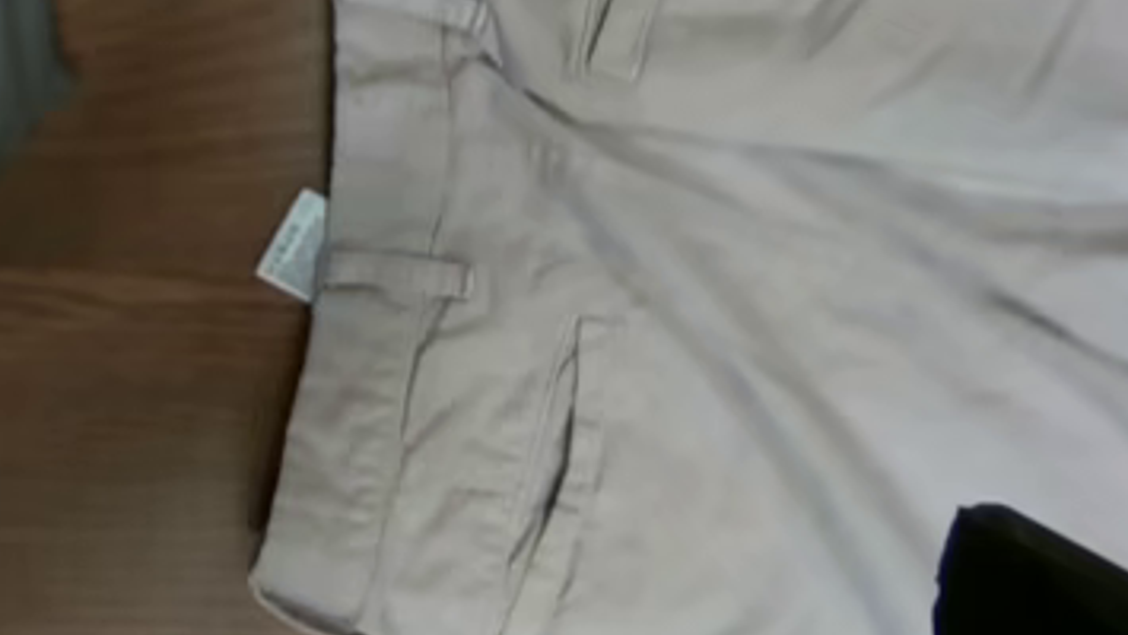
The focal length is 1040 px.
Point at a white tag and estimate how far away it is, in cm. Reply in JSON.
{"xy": [284, 268], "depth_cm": 37.9}
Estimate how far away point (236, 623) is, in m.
0.39
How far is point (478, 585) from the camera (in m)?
0.40
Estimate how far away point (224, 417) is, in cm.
38.2
